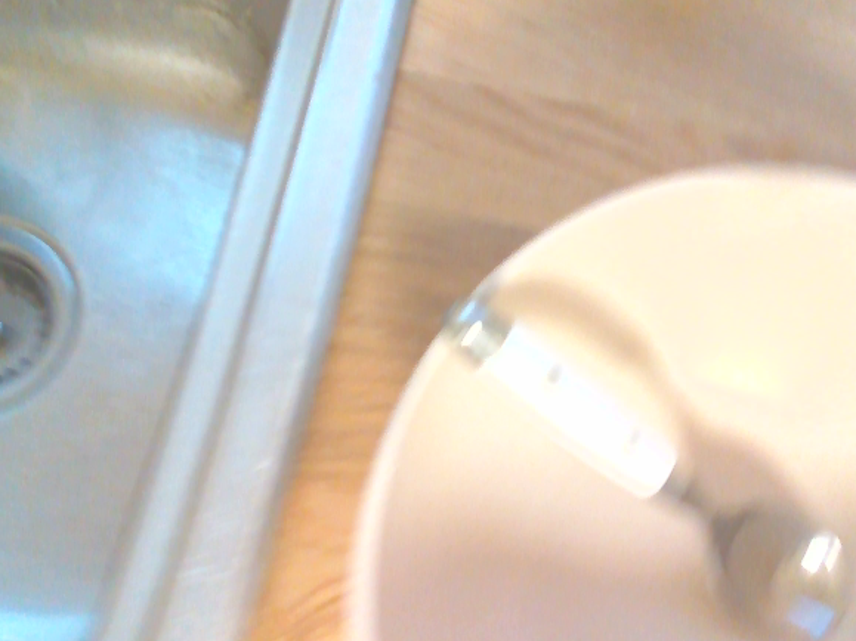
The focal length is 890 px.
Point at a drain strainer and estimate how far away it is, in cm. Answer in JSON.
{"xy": [37, 288], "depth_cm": 49.6}
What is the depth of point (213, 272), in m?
0.30
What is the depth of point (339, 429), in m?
0.29
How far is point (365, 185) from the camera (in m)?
0.31
